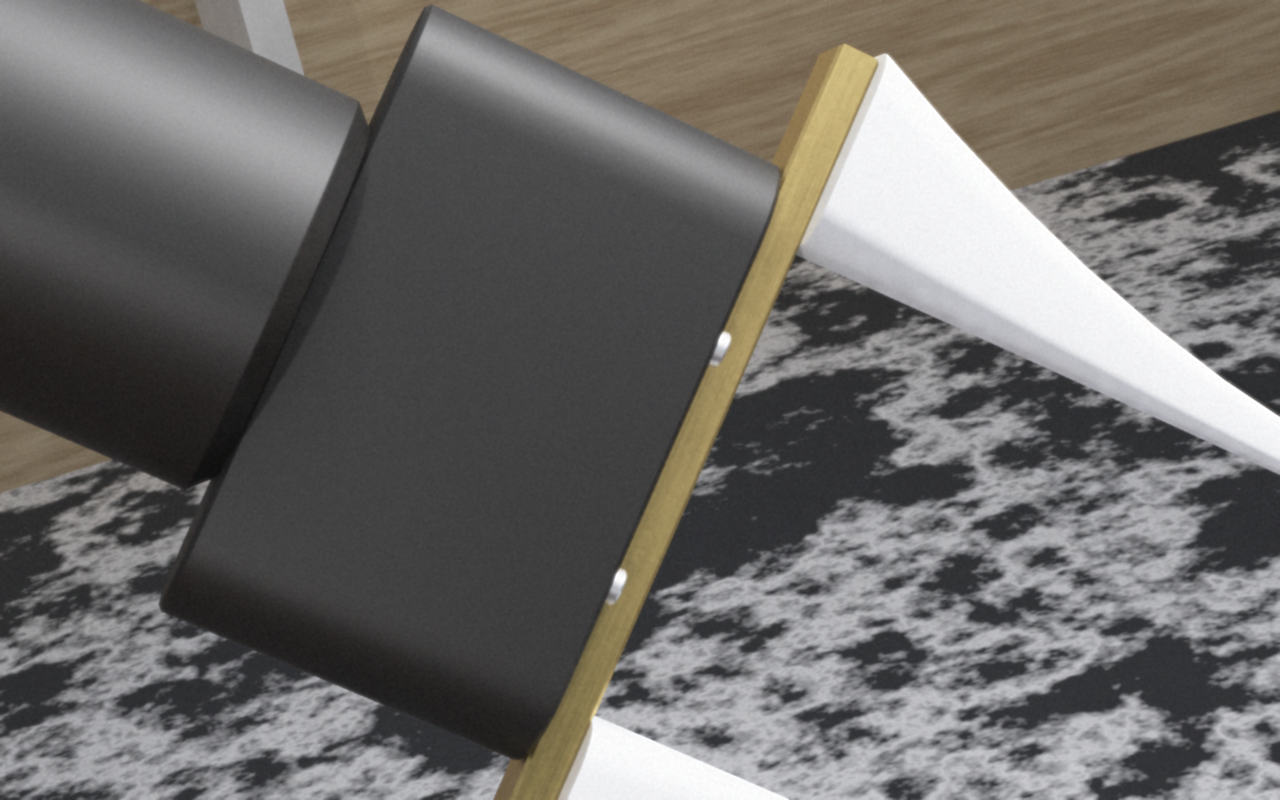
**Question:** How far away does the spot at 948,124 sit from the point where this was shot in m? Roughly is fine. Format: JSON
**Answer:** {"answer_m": 3.60}

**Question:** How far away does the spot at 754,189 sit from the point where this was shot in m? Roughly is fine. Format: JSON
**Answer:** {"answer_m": 0.36}

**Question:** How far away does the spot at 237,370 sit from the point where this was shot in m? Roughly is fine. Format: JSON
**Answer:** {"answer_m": 0.34}

